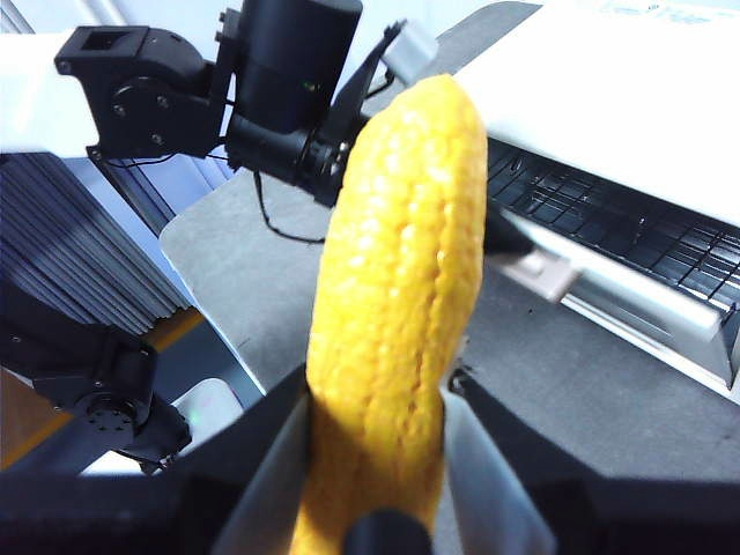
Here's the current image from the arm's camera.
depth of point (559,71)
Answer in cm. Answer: 43.6 centimetres
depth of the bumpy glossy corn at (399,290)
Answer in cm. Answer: 10.6 centimetres
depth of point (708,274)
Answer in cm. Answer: 44.9 centimetres
